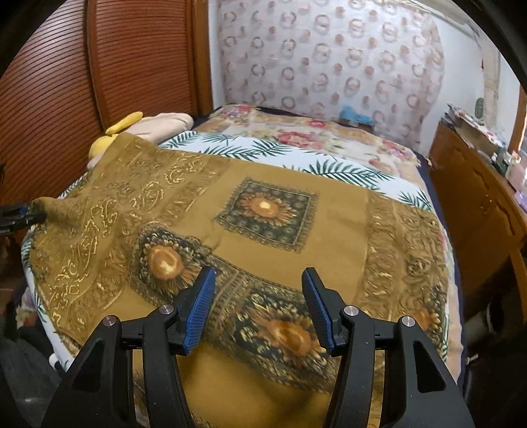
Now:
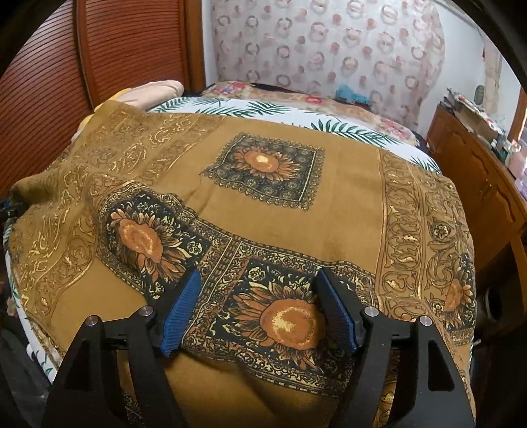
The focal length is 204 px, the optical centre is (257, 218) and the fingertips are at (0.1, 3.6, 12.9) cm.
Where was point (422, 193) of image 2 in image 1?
[402, 232]
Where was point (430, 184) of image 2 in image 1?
[413, 222]
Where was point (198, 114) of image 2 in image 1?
[208, 154]
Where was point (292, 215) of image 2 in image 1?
[287, 257]
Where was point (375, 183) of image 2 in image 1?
[360, 225]
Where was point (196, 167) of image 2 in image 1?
[208, 212]
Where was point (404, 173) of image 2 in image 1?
[388, 214]
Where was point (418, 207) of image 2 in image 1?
[397, 245]
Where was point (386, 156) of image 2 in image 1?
[374, 198]
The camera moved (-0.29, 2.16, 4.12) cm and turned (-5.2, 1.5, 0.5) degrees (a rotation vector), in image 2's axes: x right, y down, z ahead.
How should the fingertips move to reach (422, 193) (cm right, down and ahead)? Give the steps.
Match in image 1: (402, 232)
Lens distortion: too large to triangulate
Depth ≈ 14.9 cm
Right of the camera ≈ 16.2 cm
Down from the camera ≈ -2.4 cm
From the fingertips = (right, down, depth) - fingertips = (16.2, -2.4, 14.9) - (0.1, 3.6, 12.9) = (16.1, -6.0, 2.0) cm
Between the fingers? no
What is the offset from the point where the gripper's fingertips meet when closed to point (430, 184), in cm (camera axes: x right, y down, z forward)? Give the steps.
Match in image 1: (413, 222)
Lens distortion: too large to triangulate
Depth ≈ 15.7 cm
Right of the camera ≈ 18.7 cm
Down from the camera ≈ -3.6 cm
From the fingertips = (right, down, depth) - fingertips = (18.7, -3.6, 15.7) - (0.1, 3.6, 12.9) = (18.6, -7.2, 2.8) cm
Between the fingers? no
